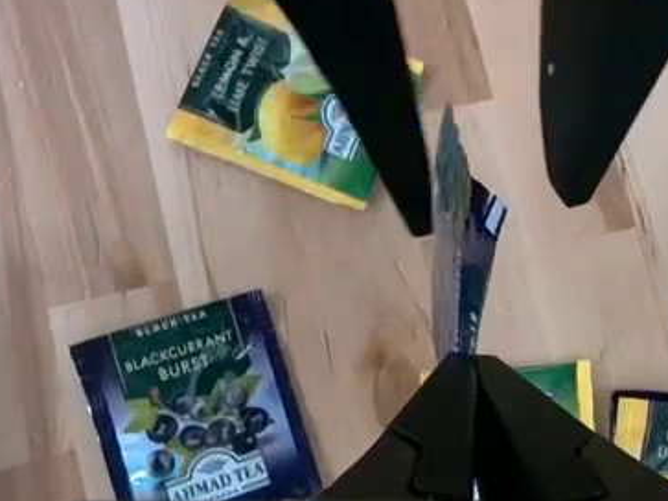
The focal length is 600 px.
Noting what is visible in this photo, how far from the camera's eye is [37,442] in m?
0.213

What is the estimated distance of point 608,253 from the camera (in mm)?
224

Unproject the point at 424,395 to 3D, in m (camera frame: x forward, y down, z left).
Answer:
(0.083, 0.021, -0.013)

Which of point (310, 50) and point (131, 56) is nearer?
point (310, 50)

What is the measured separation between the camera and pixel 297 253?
8.83 inches

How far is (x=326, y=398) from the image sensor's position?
215mm

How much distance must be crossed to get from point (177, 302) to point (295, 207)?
0.054 meters

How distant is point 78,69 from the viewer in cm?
23.7

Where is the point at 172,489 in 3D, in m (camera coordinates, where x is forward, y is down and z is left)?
(0.206, 0.080, 0.053)

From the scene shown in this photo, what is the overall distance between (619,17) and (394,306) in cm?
15.5

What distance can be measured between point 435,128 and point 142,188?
11.1cm

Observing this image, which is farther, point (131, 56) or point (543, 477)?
point (131, 56)

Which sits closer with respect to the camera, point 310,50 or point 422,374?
point 310,50

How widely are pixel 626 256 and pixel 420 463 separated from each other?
0.194 meters

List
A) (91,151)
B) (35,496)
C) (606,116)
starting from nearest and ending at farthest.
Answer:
(606,116) < (35,496) < (91,151)

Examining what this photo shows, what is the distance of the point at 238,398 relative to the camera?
0.212 meters

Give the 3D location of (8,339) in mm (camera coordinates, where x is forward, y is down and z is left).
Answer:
(219, 31, 109)

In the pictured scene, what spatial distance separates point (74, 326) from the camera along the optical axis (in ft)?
0.721

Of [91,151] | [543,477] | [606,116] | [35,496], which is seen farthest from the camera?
[91,151]

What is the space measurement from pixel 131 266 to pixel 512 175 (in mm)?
145

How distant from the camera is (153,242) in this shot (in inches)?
8.87

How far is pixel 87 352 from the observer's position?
0.217 meters

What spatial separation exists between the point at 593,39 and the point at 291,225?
0.511 ft
